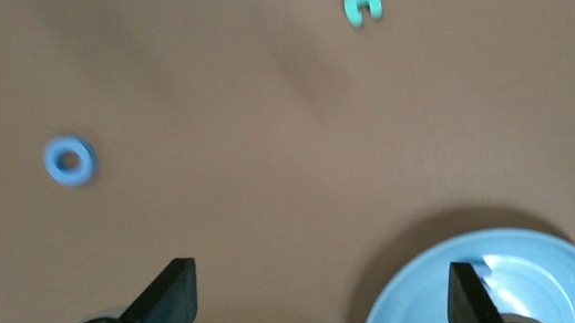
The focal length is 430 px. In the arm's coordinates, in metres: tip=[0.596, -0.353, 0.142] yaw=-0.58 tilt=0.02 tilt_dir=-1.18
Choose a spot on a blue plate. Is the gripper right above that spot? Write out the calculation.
Blue plate: pixel (537, 275)
Going straight down, the gripper lands at: (332, 184)
Offset right in the image: about 0.151 m
Offset up in the image: about -0.070 m
Image right, in the arm's axes = (cos(yaw), sin(yaw)) = (cos(-0.58), sin(-0.58)) = (0.836, -0.548)
Image up, in the arm's axes = (-sin(yaw), cos(yaw)) = (0.548, 0.836)
Move = offset right * image right + offset up * image up = 0.151 * (0.836, -0.548) + (-0.070) * (0.548, 0.836) = (0.088, -0.141) m
Goal = tip + move = (0.596, -0.353) + (0.088, -0.141) = (0.684, -0.494) m
Length of the move = sqrt(0.088^2 + (-0.141)^2) = 0.166 m
Lined up (within 0.02 m)? 0.166 >= 0.02, so no
